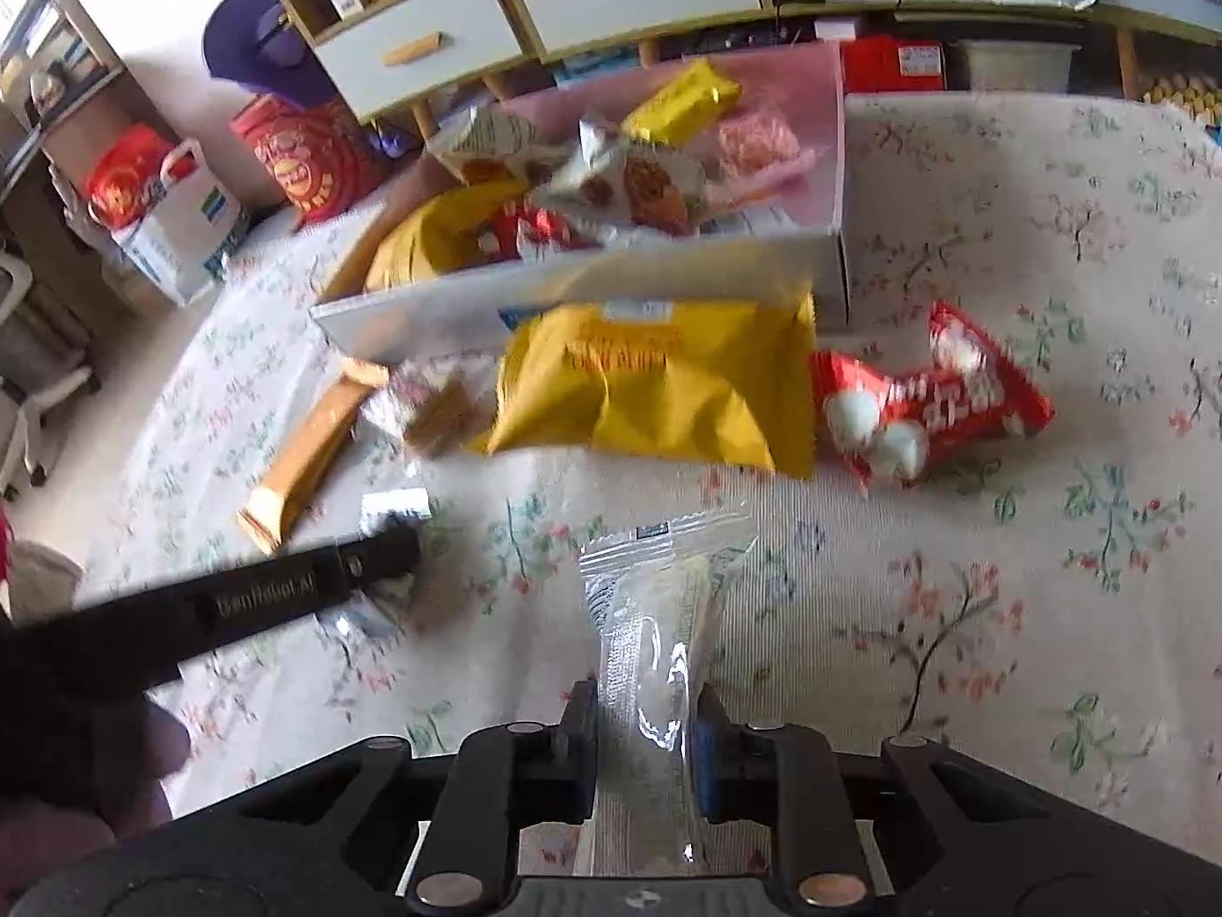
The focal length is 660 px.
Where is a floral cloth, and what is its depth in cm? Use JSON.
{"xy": [1109, 605], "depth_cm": 14.9}
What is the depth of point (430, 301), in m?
0.258
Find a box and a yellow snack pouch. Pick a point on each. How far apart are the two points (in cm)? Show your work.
Box: at (459, 311), depth ~ 25.9 cm
Yellow snack pouch: at (650, 379), depth ~ 19.5 cm
Offset across the image ~ 9.5 cm
Depth offset = 25.9 - 19.5 = 6.4 cm
Total distance = sqrt(offset across the image**2 + depth offset**2) = sqrt(9.5**2 + 6.4**2) = 11.5 cm
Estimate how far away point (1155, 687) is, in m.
0.134
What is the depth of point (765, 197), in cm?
25.4
